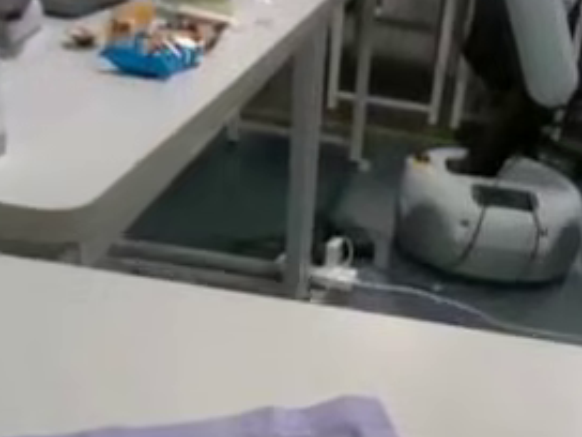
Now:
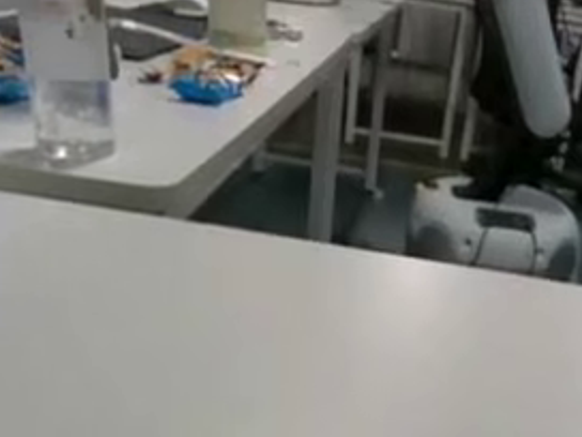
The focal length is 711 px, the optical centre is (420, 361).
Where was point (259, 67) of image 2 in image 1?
[222, 29]
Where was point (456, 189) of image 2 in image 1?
[450, 163]
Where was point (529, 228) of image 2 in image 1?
[531, 207]
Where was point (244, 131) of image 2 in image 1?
[197, 116]
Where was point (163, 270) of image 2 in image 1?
[40, 373]
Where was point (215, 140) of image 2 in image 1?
[154, 132]
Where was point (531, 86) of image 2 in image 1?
[535, 52]
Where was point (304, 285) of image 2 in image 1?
[270, 391]
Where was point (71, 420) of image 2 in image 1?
out of view
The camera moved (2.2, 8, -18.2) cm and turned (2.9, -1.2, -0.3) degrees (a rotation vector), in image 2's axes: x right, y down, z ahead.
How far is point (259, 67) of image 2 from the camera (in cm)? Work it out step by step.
In image 1: (222, 29)
Lens distortion: small
Without the rotation = (222, 29) rotated by (-2.9, 1.2, 0.3) degrees = (244, 73)
Parallax in x = 244 - 259 = -15 px
Pixels from centre = 244 - 420 = -176 px
Depth = (focal length · move right - pixels from centre · move ahead) / parallax = (711 · 2.2 - (-176) · (-18.2)) / (-15) = (1564.2 - 3203.2) / (-15) = -1639 / (-15) = 109.3 cm
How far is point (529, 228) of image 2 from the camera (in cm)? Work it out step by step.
In image 1: (531, 207)
Lens distortion: small
Without the rotation = (531, 207) rotated by (-2.9, 1.2, 0.3) degrees = (546, 244)
Parallax in x = 546 - 529 = 17 px
Pixels from centre = 546 - 420 = 126 px
Depth = (focal length · move right - pixels from centre · move ahead) / parallax = (711 · 2.2 - 126 · (-18.2)) / 17 = (1564.2 - (-2293.2)) / 17 = 3857.4 / 17 = 226.9 cm
